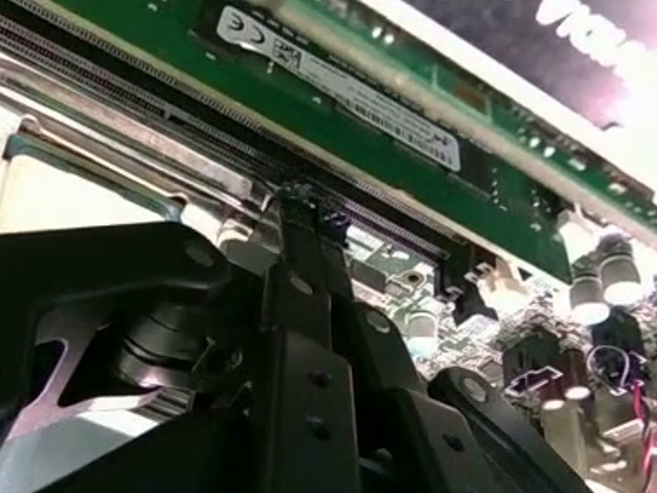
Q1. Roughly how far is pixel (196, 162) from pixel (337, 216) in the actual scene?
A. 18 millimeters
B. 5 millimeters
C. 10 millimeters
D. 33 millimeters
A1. D.

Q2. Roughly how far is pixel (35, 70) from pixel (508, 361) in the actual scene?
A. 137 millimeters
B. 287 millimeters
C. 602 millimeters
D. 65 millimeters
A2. A.

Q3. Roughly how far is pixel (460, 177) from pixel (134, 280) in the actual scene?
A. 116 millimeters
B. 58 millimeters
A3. B.

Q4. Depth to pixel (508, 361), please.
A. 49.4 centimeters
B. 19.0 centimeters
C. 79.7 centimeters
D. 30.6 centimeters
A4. B.

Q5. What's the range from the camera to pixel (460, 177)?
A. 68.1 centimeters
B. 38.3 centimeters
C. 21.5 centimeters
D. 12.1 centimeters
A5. D.

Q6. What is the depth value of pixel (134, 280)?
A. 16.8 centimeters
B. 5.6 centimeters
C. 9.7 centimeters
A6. C.

